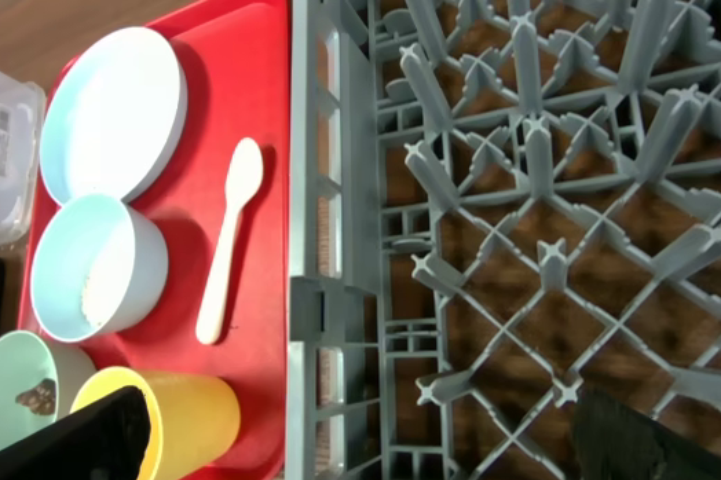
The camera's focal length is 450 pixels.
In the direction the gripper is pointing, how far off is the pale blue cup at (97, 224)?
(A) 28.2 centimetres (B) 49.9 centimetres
A
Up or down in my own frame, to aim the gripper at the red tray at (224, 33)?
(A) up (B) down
A
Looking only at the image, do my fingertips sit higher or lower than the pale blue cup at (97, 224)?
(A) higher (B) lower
B
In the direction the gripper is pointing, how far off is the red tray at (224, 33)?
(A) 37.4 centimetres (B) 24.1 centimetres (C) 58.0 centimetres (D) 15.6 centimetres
A
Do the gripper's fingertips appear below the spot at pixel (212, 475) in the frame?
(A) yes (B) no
B
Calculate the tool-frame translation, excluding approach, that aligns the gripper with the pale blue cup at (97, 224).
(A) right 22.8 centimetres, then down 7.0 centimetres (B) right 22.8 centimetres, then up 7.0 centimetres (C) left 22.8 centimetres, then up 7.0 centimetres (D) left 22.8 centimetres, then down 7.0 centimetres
D
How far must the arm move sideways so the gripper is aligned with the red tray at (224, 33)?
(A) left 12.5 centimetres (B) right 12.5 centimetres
A
